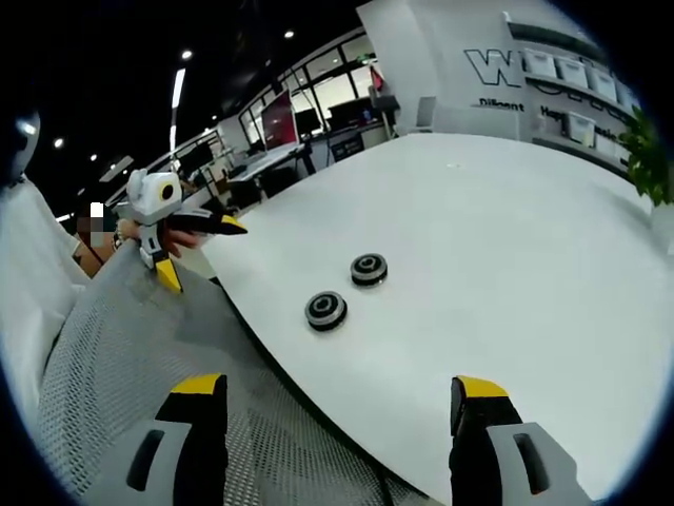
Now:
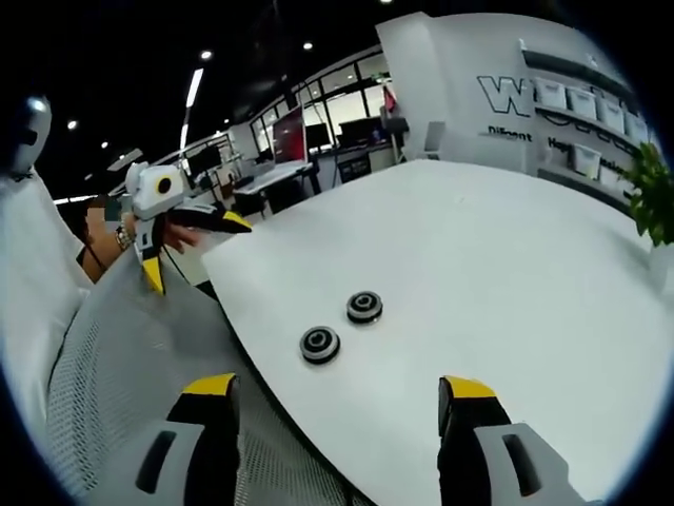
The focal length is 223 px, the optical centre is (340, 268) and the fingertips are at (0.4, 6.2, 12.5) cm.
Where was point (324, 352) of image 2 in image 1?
[330, 317]
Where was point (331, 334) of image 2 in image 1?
[336, 298]
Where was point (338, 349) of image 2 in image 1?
[344, 313]
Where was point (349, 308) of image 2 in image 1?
[353, 271]
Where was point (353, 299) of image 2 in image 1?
[356, 262]
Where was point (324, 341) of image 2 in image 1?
[330, 305]
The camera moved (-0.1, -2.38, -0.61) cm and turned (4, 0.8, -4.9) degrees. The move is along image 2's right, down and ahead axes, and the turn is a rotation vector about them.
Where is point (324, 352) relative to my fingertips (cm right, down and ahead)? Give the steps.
Same point in image 1: (330, 317)
Lens distortion: too large to triangulate
Depth ≈ 21.6 cm
Right of the camera ≈ -1.5 cm
Down from the camera ≈ 8.5 cm
From the fingertips = (right, down, depth) - fingertips = (-1.5, 8.5, 21.6) - (0.4, 6.2, 12.5) = (-1.9, 2.3, 9.1) cm
Between the fingers? no
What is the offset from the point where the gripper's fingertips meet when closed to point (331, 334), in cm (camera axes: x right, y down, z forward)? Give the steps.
Same point in image 1: (336, 298)
Lens distortion: small
Without the rotation = (336, 298) rotated by (-4, -0.8, 4.9) degrees = (330, 313)
Disparity in y = 313 - 334 = -21 px
Pixels from centre = 313 - 268 = 45 px
Depth = (focal length × move down - pixels from centre × move ahead) / disparity = (223 × (-2.38) - 45 × (-0.61)) / (-21) = (-530.74 - (-27.45)) / (-21) = -503.29 / (-21) = 24.0 cm
Right of the camera ≈ -1.0 cm
Down from the camera ≈ 7.3 cm
From the fingertips = (right, down, depth) - fingertips = (-1.0, 7.3, 24.0) - (0.4, 6.2, 12.5) = (-1.4, 1.1, 11.5) cm
Between the fingers? no
